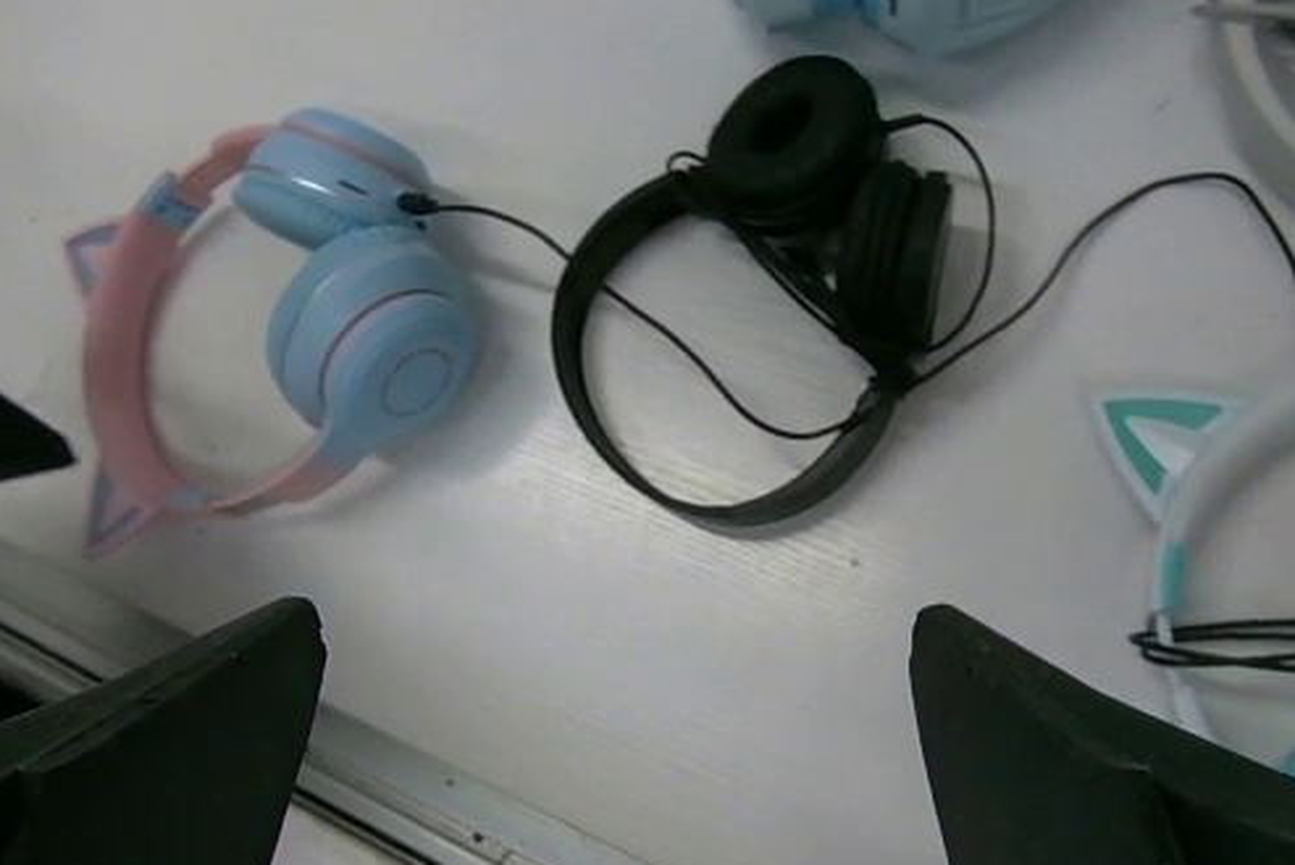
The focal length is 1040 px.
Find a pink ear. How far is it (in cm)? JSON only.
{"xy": [116, 519], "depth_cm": 46.7}
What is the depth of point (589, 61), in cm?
46.8
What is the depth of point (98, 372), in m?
0.490
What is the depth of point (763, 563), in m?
0.401
